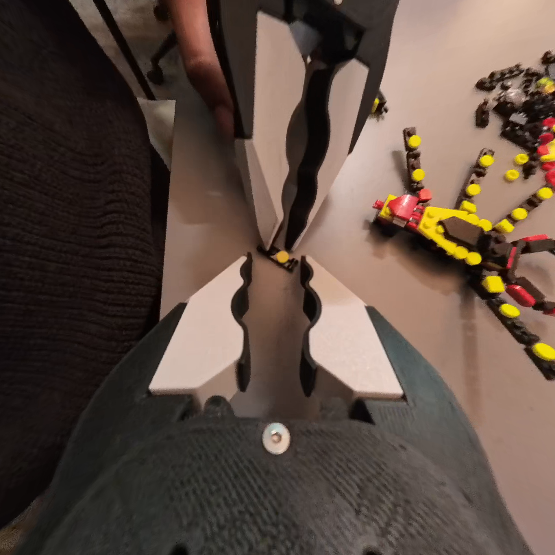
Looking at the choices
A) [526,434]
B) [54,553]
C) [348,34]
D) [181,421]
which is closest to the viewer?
[54,553]

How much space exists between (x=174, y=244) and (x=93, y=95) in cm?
10.3

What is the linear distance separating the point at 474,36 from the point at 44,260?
0.366 meters

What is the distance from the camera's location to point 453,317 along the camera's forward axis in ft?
0.499

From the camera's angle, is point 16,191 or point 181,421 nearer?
point 181,421

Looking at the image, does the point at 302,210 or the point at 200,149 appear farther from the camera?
the point at 200,149

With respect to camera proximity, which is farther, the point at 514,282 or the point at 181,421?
the point at 514,282

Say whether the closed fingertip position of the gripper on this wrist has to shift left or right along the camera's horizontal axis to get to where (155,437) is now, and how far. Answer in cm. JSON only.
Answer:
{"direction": "left", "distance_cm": 2.6}

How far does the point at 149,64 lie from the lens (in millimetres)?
1073

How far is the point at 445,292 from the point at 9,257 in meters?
0.236

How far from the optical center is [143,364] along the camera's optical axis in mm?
69

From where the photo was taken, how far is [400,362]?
0.231 ft

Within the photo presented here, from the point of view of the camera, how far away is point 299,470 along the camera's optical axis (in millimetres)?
45

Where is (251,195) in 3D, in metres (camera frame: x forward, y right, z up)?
(0.124, -0.014, 0.044)

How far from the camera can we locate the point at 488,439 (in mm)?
136

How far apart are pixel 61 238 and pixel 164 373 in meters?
0.103

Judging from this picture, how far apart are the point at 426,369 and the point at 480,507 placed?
3.0 centimetres

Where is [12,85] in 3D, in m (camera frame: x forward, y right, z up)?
(0.110, -0.125, 0.091)

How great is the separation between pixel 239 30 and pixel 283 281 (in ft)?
0.386

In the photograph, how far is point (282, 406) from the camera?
139mm

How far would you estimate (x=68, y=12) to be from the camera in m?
0.146

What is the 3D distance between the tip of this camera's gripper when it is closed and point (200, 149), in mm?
104

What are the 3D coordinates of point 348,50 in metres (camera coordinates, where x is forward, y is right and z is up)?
(0.111, 0.034, 0.108)

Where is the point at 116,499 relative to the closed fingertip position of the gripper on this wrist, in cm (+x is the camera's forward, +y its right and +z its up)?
(-11.1, -2.9, -5.4)

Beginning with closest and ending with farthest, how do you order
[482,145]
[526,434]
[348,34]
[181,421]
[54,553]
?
[54,553]
[181,421]
[348,34]
[526,434]
[482,145]

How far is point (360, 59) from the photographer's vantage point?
0.114 metres

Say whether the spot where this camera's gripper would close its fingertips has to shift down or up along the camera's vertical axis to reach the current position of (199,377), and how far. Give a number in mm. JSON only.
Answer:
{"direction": "down", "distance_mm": 43}
